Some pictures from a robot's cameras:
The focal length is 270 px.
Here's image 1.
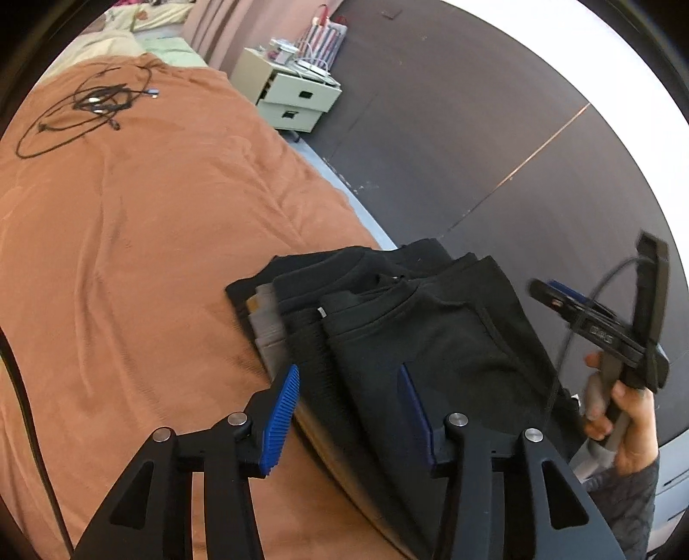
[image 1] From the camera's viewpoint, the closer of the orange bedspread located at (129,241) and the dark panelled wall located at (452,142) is the orange bedspread.
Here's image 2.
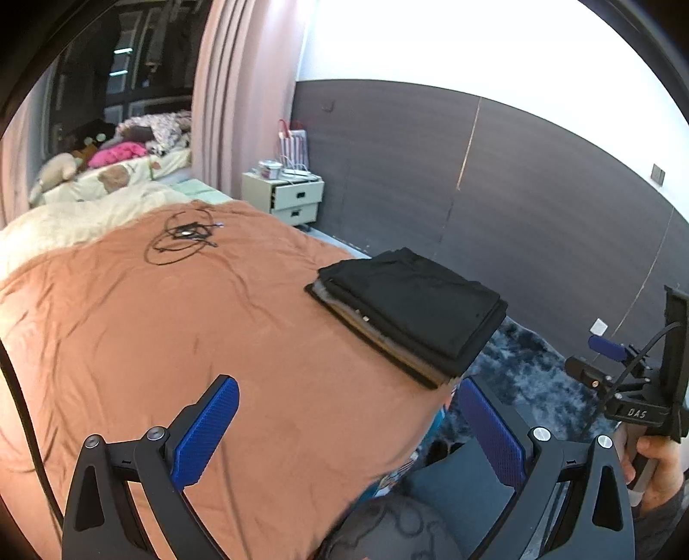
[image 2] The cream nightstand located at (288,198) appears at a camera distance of 146.9 centimetres.
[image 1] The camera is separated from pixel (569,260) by 72.9 centimetres.
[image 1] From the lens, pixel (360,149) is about 108.7 centimetres away.
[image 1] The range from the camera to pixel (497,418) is 19.3 centimetres.
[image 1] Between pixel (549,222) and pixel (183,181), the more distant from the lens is pixel (549,222).
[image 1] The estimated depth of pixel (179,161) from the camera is 23.8 centimetres.
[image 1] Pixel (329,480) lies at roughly 17.3 centimetres from the camera.
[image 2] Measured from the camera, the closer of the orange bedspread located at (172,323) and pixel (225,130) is the orange bedspread located at (172,323).
